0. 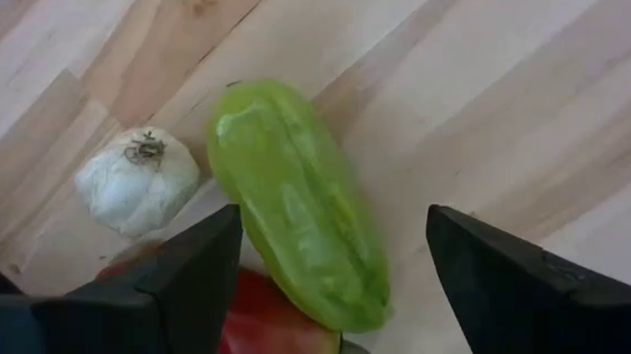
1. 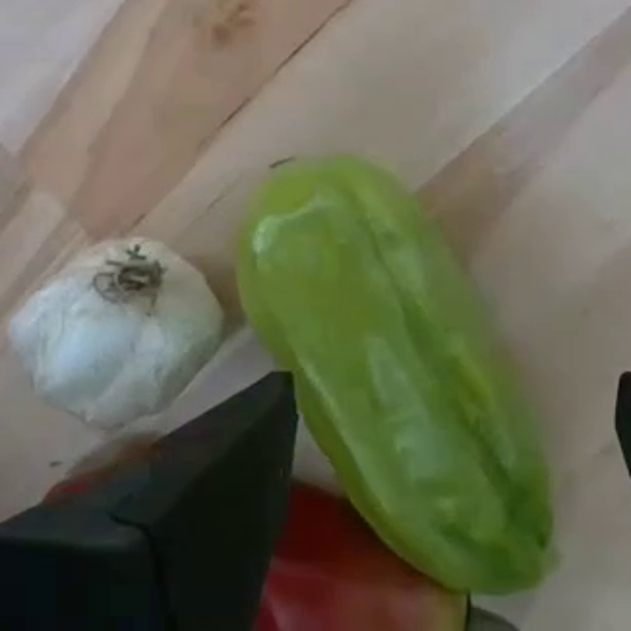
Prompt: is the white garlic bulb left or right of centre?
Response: left

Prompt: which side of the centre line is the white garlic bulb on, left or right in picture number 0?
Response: left

